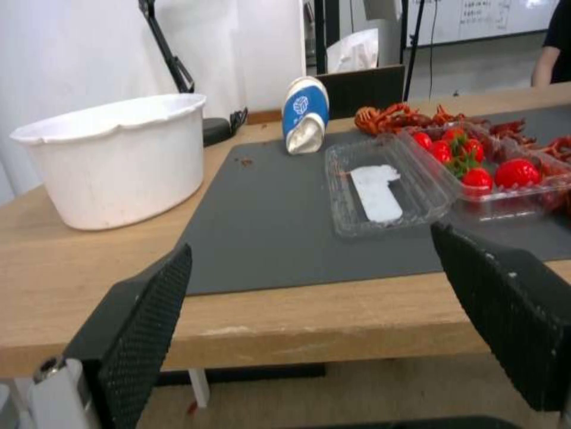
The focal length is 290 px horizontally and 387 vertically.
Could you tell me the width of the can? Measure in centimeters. 8.4 cm
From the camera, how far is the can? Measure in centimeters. 51.5 cm
